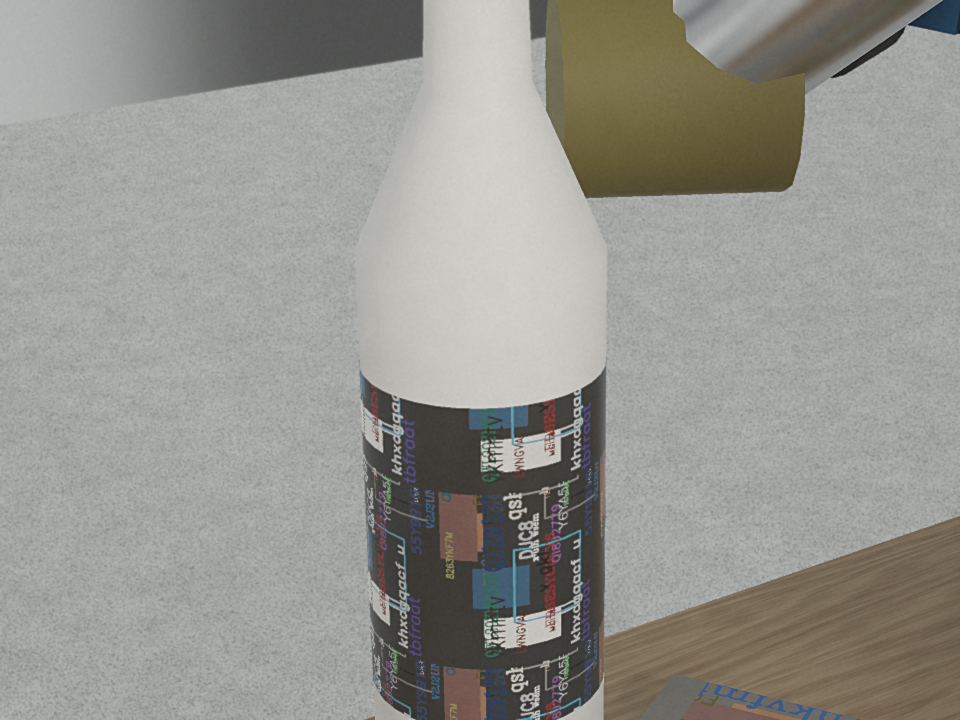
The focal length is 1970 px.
From where this photo was taken, how far away is the surface at (x=197, y=271)? A rough figure will do. Spell it out.
Three hundred seventy-seven centimetres.
Camera-to-surface at (x=139, y=630) range? A rough figure will do. Spell it out.
Two hundred fifty-one centimetres.
Need depth of the surface at (x=140, y=669) from the camera. A rough figure will do. Spell it out.
Two hundred forty-two centimetres.
which is nearer, the surface at (x=468, y=129) or the surface at (x=836, y=202)
The surface at (x=468, y=129).
Work out whether the surface at (x=353, y=436) or the surface at (x=239, y=579) is the more distant one.
The surface at (x=353, y=436).
